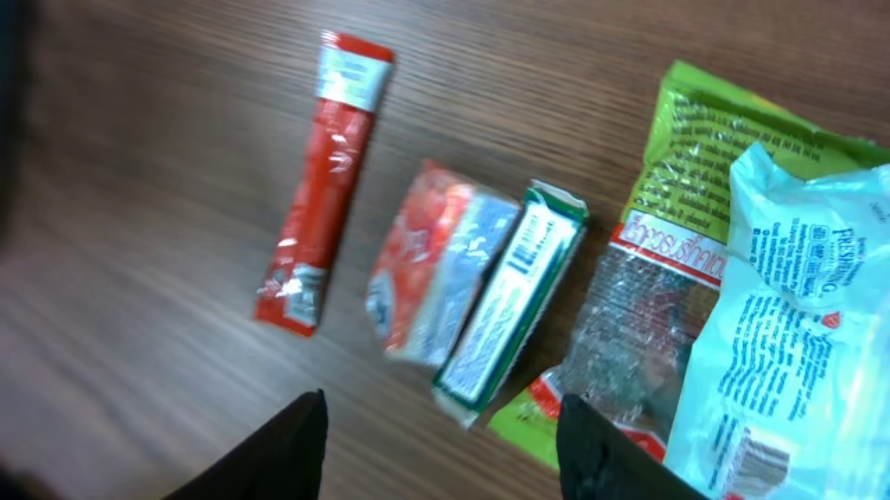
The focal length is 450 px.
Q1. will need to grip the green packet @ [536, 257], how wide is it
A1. 2.4 centimeters

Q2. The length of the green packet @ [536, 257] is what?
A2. 10.2 centimeters

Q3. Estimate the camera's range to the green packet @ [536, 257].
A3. 17.2 centimeters

